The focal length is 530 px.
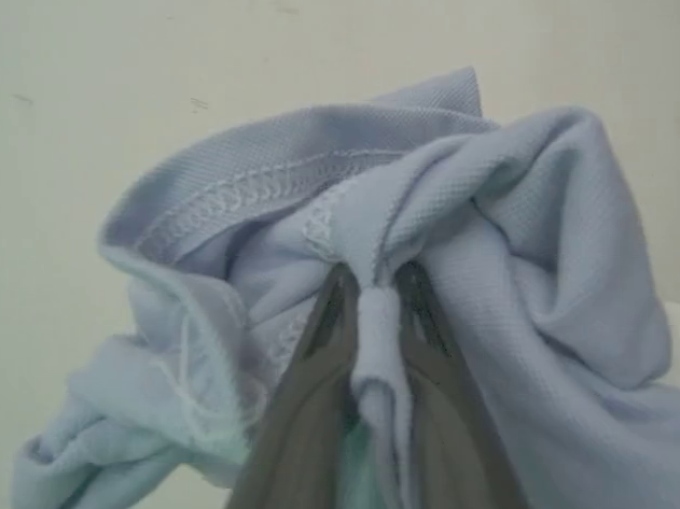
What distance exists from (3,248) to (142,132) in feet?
0.434

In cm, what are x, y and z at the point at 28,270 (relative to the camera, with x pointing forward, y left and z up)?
(42.2, 23.5, -1.2)

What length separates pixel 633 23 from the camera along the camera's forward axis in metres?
0.570

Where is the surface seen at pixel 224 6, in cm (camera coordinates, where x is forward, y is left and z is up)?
(43.1, 9.3, 20.1)

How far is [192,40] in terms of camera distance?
42.9 centimetres

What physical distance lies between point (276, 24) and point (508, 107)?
24.7 cm

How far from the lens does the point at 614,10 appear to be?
1.834ft

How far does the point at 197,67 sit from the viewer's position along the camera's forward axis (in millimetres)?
433

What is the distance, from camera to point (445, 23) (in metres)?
0.496

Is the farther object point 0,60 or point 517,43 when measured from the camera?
point 517,43

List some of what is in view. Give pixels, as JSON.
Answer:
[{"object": "garment", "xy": [462, 256]}]

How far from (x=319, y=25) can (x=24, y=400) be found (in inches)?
15.34

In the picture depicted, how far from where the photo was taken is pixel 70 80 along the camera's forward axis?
1.338 feet

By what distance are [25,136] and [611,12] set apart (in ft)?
1.936

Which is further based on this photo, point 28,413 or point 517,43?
point 517,43

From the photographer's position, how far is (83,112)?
414mm

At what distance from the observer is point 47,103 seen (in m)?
0.406
